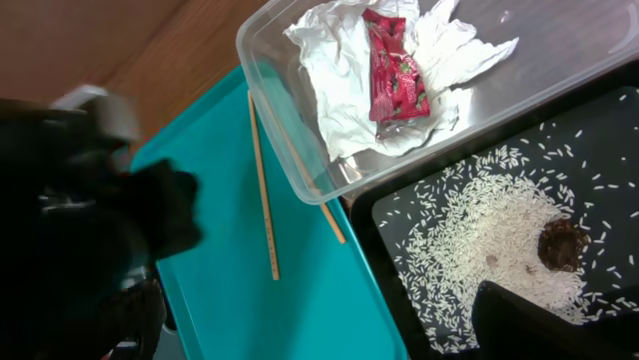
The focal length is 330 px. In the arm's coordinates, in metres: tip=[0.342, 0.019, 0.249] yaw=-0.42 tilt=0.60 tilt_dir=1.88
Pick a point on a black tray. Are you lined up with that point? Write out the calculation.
Black tray: at (618, 130)
Where the gripper would land if lowered straight down: (422, 216)
Offset right in the picture ≈ 0.152 m
Offset up in the picture ≈ 0.077 m
Picture right, in the arm's axes = (cos(yaw), sin(yaw)) = (cos(-0.42), sin(-0.42)) = (0.913, -0.408)
Picture up, in the arm's axes = (-sin(yaw), cos(yaw)) = (0.408, 0.913)
Move = offset right × picture right + offset up × picture up = 0.152 × (0.913, -0.408) + 0.077 × (0.408, 0.913) = (0.170, 0.008) m
New position = tip + move = (0.342, 0.019) + (0.170, 0.008) = (0.512, 0.027) m
Length of the move = √(0.170² + 0.008²) = 0.170 m
Lined up (within 0.02 m)? 0.170 ≥ 0.02, so no
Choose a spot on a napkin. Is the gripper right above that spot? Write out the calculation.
Napkin: at (329, 69)
Where the gripper would land if lowered straight down: (422, 216)
Offset right in the picture ≈ -0.095 m
Offset up in the picture ≈ 0.156 m
Picture right, in the arm's axes = (cos(yaw), sin(yaw)) = (cos(-0.42), sin(-0.42)) = (0.913, -0.408)
Picture up, in the arm's axes = (-sin(yaw), cos(yaw)) = (0.408, 0.913)
Move = offset right × picture right + offset up × picture up = -0.095 × (0.913, -0.408) + 0.156 × (0.408, 0.913) = (-0.023, 0.181) m
New position = tip + move = (0.342, 0.019) + (-0.023, 0.181) = (0.319, 0.200) m
Length of the move = √((-0.023)² + 0.181²) = 0.182 m
Lined up (within 0.02 m)? 0.182 ≥ 0.02, so no
